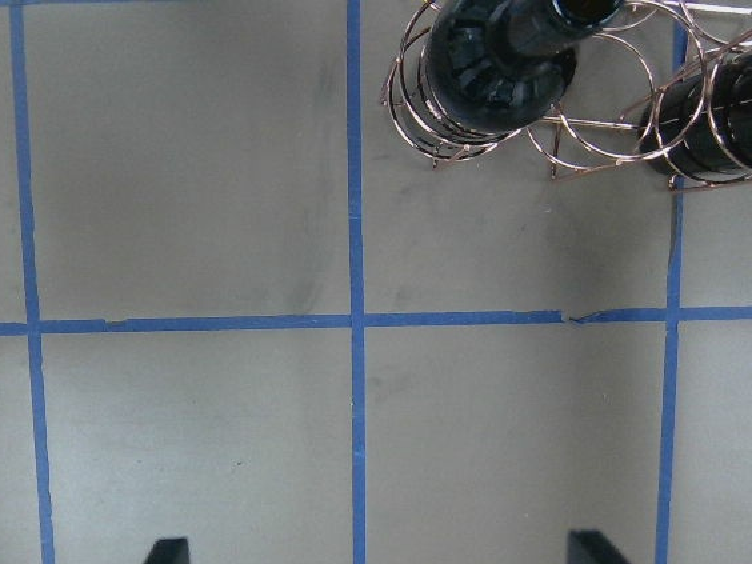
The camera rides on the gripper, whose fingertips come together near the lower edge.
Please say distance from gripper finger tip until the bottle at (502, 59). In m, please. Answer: 0.209 meters
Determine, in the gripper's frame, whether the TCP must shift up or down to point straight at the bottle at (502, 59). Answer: up
